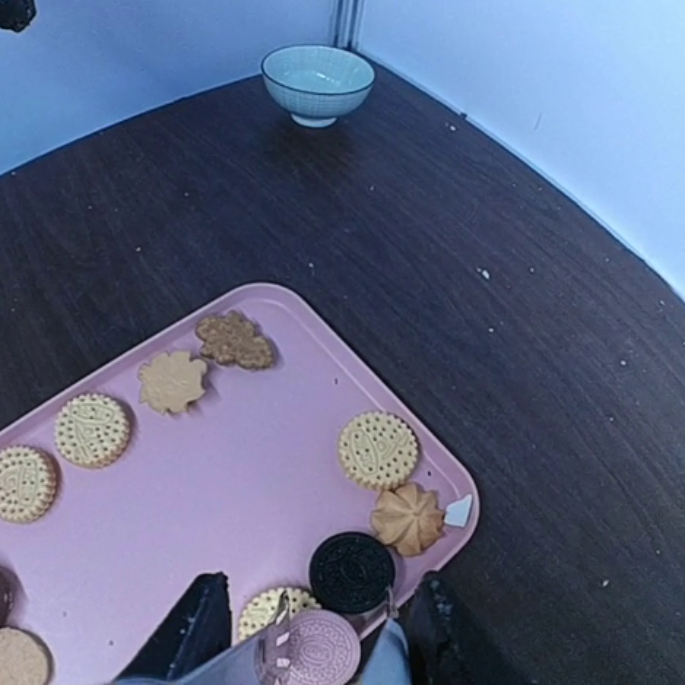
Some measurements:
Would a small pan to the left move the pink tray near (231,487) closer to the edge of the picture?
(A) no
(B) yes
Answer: (A) no
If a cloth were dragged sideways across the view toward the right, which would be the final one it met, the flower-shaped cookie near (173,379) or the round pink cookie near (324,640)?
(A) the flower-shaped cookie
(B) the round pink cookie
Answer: (B) the round pink cookie
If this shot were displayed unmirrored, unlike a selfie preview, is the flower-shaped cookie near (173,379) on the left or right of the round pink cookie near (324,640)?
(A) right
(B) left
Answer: (B) left
